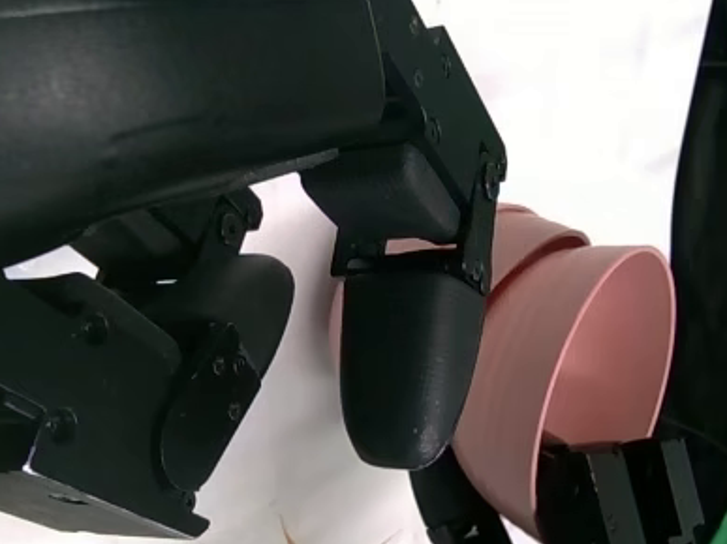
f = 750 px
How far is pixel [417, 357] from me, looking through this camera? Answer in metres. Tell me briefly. Maybe 0.129 meters.
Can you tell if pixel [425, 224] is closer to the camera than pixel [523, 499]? yes
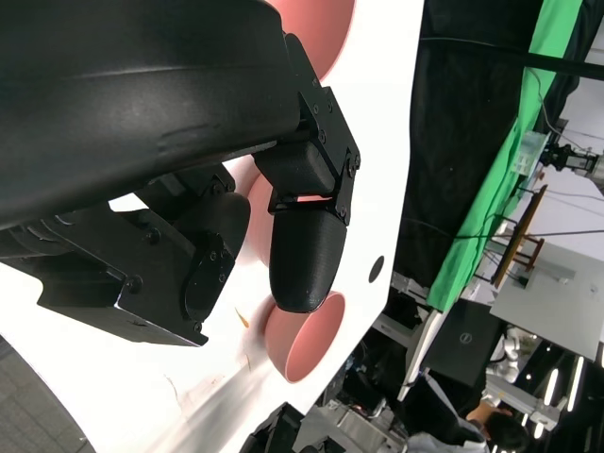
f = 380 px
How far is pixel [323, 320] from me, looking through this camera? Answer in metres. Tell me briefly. Maybe 0.491 meters.
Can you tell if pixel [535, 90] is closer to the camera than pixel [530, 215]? yes
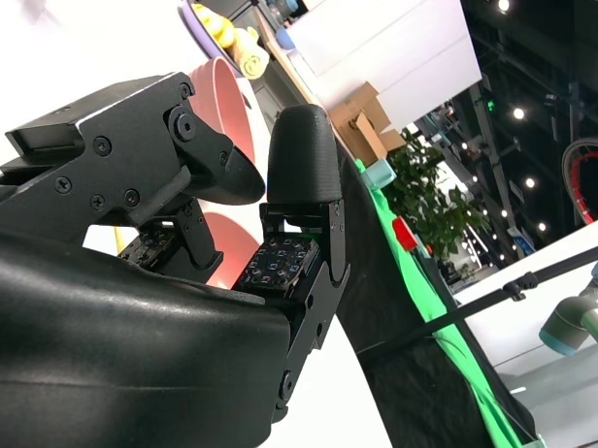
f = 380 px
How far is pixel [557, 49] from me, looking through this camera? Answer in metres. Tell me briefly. Maybe 3.558 meters.
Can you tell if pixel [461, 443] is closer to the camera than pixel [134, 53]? no
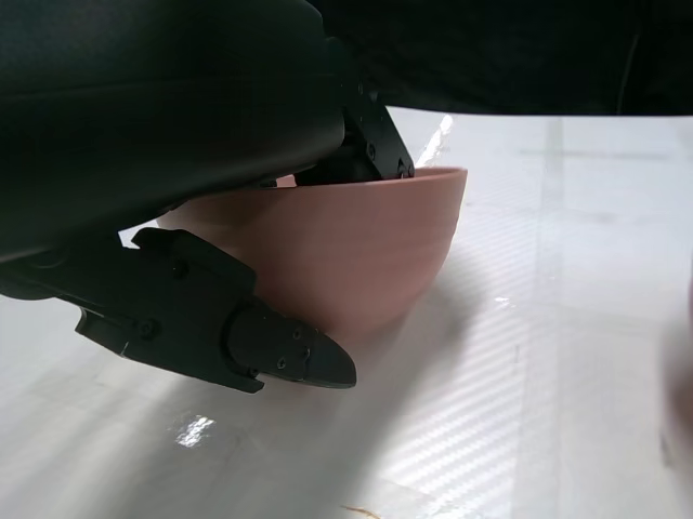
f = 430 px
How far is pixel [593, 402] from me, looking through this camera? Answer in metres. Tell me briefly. Maybe 0.145 meters.
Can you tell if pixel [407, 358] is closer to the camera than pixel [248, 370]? no
